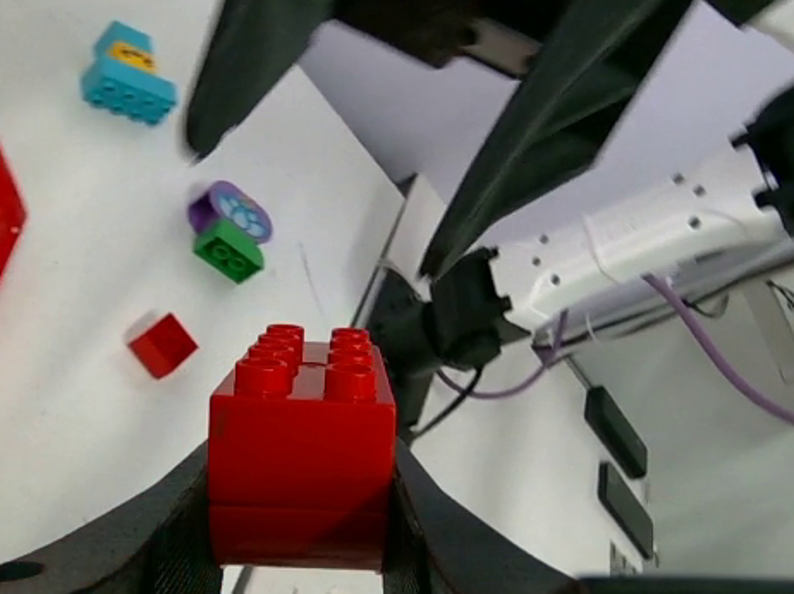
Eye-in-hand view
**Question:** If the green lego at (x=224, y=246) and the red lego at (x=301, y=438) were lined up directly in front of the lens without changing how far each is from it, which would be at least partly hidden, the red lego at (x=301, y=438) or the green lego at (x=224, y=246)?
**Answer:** the green lego

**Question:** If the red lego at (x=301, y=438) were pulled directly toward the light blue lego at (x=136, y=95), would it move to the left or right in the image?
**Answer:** left

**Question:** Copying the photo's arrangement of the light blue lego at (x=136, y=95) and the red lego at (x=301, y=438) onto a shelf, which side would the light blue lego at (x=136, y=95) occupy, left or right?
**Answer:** left

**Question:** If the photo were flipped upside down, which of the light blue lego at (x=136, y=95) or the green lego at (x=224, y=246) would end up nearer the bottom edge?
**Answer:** the light blue lego

